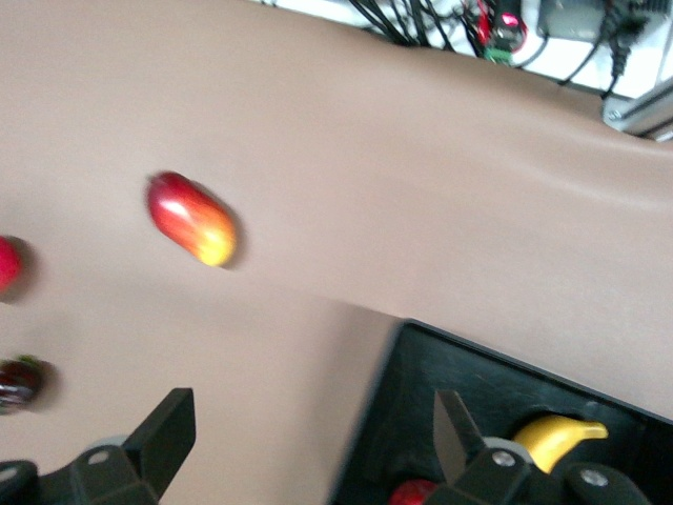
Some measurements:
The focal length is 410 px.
**Question:** Lateral offset direction of the all-red round fruit at (416, 489) relative to the TCP: left or right?
**Answer:** right

**Question:** Still short of the all-red round fruit at (416, 489) after the jaws advance 0.12 meters straight ahead? Return a boolean.
**Answer:** True

**Question:** How far up or down in the gripper frame must the TCP shift to be aligned with the all-red round fruit at (416, 489) in meters? Just the number. Use signs: + is up.
**Answer:** -0.203

